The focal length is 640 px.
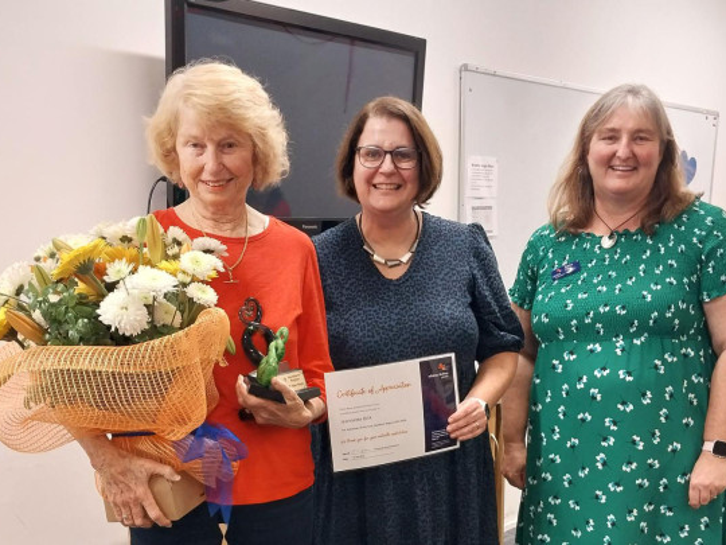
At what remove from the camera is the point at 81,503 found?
183cm

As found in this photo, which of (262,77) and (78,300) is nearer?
(78,300)

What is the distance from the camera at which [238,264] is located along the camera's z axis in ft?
3.79

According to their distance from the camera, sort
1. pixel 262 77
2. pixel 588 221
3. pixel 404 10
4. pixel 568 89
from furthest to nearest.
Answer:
pixel 568 89
pixel 404 10
pixel 262 77
pixel 588 221

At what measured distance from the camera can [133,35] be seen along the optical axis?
6.09ft

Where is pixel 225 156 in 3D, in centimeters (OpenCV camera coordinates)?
(-24, -20, 113)

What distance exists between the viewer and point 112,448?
3.21 ft

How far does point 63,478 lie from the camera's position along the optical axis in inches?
70.7

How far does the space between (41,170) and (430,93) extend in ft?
5.16

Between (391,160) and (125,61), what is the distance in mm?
912

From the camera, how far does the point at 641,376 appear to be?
149 centimetres

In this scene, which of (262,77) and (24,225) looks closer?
(24,225)

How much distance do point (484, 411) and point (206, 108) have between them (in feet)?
2.96

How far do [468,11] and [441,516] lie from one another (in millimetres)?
2125

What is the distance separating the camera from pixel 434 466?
151 cm

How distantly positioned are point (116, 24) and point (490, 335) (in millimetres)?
1345

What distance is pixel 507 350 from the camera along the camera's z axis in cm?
161

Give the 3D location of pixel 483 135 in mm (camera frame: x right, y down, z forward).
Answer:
(537, -612, 2880)

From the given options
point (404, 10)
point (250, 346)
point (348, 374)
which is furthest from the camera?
point (404, 10)

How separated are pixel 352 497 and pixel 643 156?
41.5 inches

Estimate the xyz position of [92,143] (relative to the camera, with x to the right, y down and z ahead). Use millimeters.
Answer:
(-763, -364, 1815)

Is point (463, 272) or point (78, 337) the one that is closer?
point (78, 337)

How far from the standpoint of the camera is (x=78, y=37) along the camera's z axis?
5.78ft
